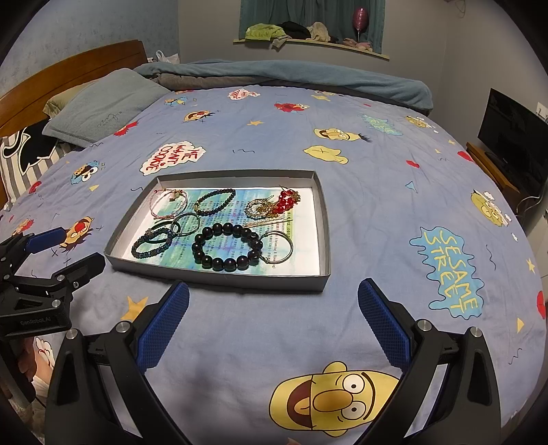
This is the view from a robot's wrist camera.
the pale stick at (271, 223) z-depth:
30 cm
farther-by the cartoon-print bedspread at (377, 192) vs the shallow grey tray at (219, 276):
13 cm
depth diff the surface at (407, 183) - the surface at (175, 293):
27 cm
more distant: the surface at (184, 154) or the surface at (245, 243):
the surface at (184, 154)
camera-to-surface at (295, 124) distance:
57 cm
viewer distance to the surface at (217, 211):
32 cm
